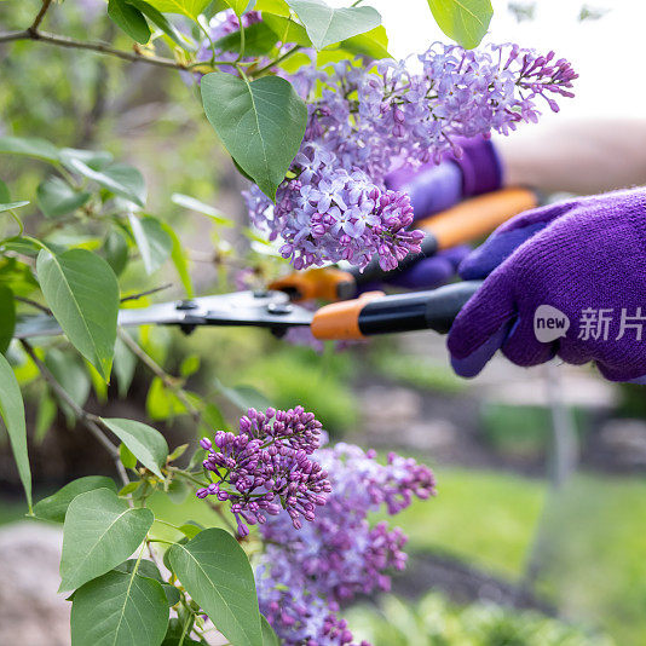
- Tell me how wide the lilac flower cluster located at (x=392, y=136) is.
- 9.4 cm
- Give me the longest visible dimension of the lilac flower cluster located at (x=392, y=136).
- 16.3 cm
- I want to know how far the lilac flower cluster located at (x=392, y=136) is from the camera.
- 52.0 cm
